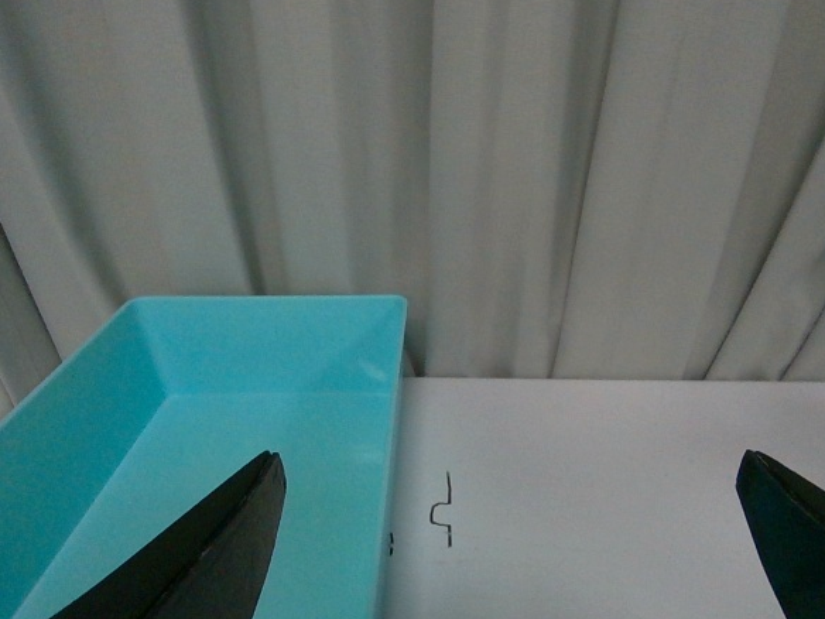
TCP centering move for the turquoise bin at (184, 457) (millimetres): left by 229; down by 248
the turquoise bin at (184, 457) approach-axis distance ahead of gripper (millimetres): 275
